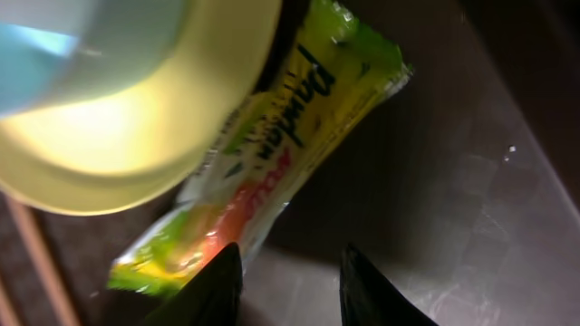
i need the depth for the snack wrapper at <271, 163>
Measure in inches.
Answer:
3.9
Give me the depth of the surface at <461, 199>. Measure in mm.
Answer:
98
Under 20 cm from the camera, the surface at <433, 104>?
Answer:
Yes.
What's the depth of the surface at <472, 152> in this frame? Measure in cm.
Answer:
9.6
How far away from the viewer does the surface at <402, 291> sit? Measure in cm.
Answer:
10.6
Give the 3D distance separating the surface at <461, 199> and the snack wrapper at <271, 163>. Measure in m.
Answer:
0.065
